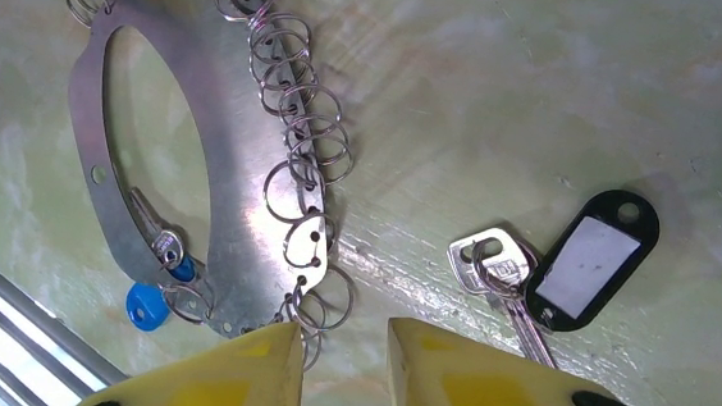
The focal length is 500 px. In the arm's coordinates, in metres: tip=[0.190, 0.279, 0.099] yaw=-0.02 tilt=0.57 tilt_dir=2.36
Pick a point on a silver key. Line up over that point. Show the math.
Silver key: at (165, 242)
Where the gripper would land: (450, 240)
Offset right in the picture ≈ -0.126 m
Offset up in the picture ≈ -0.011 m
Picture right, in the arm's axes = (cos(yaw), sin(yaw)) = (cos(-0.02), sin(-0.02)) = (1.000, -0.020)
Picture up, in the arm's axes = (-sin(yaw), cos(yaw)) = (0.020, 1.000)
Move = offset right · picture right + offset up · picture up = -0.126 · (1.000, -0.020) + (-0.011) · (0.020, 1.000) = (-0.126, -0.008) m
New position = tip + move = (0.190, 0.279) + (-0.126, -0.008) = (0.064, 0.271) m
Distance to move = √((-0.126)² + (-0.008)²) = 0.126 m
Lined up already (within 0.02 m)? 0.126 ≥ 0.02, so no
